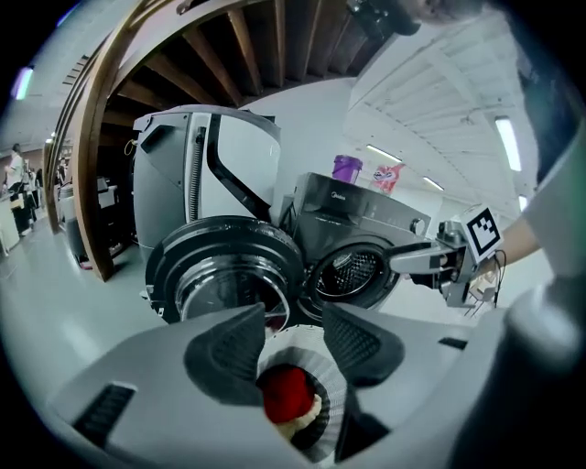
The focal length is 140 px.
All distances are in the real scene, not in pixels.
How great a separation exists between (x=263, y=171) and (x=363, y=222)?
427mm

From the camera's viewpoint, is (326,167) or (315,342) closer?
(315,342)

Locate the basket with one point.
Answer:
(329, 389)

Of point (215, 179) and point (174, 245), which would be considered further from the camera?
point (215, 179)

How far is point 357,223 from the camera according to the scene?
436 millimetres

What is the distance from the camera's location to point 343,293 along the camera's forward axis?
0.72m

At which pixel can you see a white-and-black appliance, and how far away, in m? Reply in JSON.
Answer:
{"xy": [198, 174], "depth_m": 0.420}

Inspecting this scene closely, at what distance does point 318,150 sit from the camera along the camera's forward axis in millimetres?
1551

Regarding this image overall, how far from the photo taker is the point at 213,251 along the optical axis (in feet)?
0.89

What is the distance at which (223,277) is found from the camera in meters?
0.27

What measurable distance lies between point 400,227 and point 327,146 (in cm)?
155.4

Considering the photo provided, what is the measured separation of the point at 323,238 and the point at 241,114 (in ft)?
1.81

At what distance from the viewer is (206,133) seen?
1.229 ft

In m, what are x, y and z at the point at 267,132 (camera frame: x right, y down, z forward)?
(-0.099, -0.411, 0.467)

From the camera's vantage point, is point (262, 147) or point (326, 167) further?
point (326, 167)

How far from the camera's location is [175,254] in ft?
0.78

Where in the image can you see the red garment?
(286, 391)

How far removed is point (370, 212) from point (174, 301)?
63.2cm

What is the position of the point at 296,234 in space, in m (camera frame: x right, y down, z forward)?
(0.011, -0.006, 0.460)

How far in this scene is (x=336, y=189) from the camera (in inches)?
15.84
